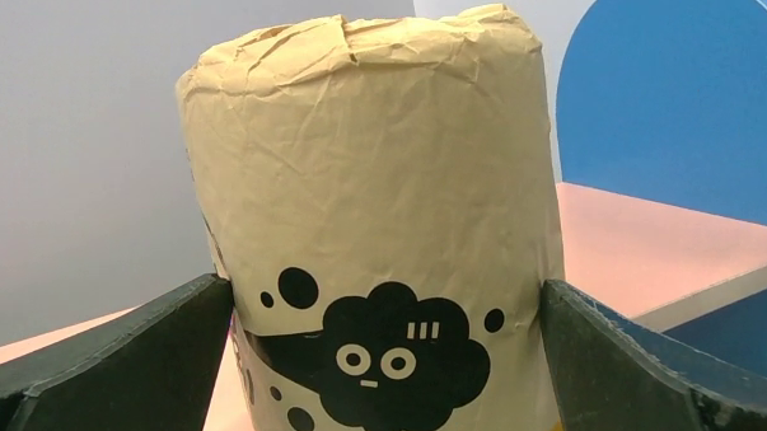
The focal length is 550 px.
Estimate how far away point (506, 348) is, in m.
0.127
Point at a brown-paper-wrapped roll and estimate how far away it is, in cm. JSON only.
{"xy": [369, 123], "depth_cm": 10.7}
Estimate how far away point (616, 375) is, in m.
0.095
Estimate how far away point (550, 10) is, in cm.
50.0
